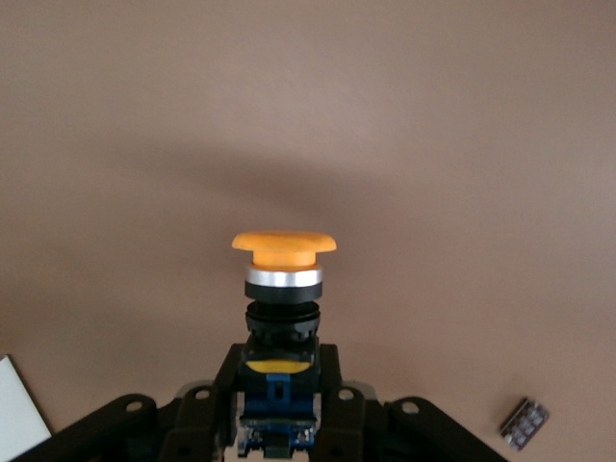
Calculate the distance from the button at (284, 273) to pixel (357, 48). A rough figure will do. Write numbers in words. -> Thirty-one centimetres
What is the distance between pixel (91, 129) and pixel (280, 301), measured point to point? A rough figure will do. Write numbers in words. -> Thirty-four centimetres
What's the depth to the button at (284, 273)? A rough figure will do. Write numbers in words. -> Fourteen centimetres
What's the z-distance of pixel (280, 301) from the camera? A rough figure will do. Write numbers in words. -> Fourteen centimetres
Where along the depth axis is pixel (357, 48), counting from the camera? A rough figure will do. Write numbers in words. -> Thirty-seven centimetres
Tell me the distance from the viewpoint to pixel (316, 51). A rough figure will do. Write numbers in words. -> Thirty-seven centimetres
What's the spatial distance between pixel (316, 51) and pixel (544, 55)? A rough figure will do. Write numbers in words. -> Twenty-three centimetres
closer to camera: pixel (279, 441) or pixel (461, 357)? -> Pixel (279, 441)
